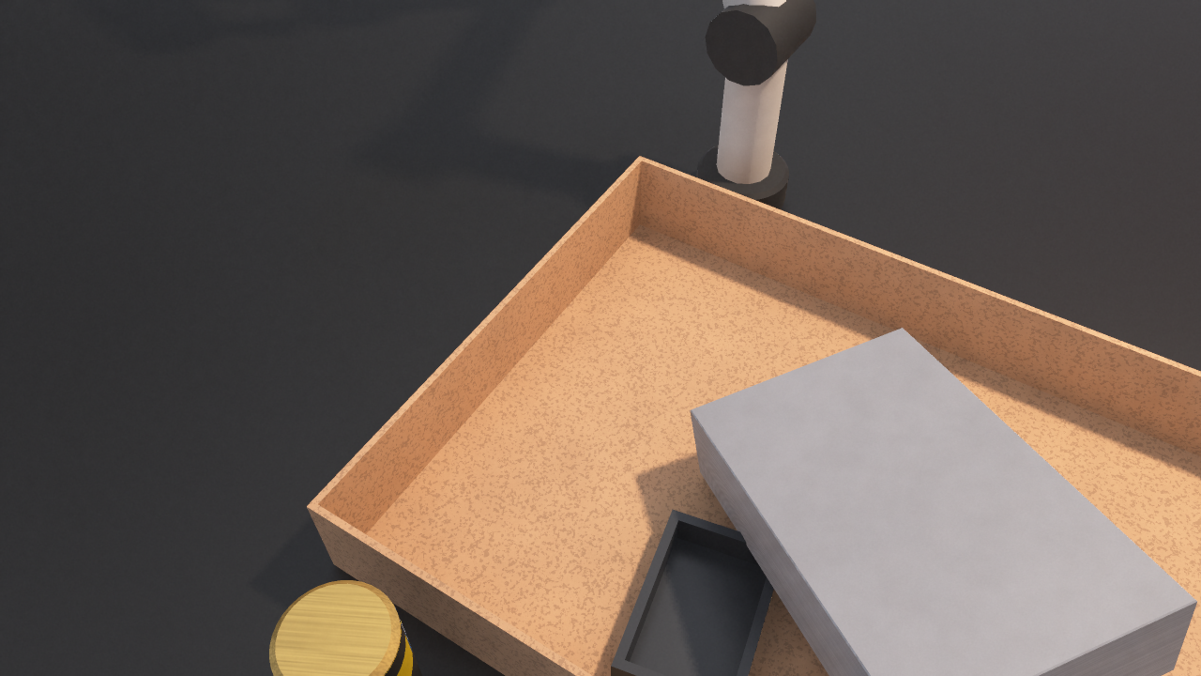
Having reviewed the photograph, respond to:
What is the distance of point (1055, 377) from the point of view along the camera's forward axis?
713 mm

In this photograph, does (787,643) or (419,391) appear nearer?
(787,643)

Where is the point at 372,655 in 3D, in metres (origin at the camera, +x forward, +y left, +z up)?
(0.475, 0.113, -0.158)

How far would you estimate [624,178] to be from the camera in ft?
2.578

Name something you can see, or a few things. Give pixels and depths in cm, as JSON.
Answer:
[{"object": "tray", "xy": [696, 606], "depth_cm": 61.4}]

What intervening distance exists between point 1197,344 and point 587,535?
51.4 centimetres

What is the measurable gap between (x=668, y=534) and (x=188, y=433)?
14.57 inches

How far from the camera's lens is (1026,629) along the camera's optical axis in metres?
0.474

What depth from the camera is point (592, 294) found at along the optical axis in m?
0.800

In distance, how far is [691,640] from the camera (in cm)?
59.9

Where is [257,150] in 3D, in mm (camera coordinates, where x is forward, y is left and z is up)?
(936, 337, 184)

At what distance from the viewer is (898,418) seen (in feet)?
1.963

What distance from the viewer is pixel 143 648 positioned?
60.6 cm

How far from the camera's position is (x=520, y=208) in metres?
0.875

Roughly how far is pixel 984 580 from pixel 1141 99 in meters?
0.697

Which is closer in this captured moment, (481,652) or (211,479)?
(481,652)

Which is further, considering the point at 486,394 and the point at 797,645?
the point at 486,394

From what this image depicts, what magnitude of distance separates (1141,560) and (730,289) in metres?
0.386
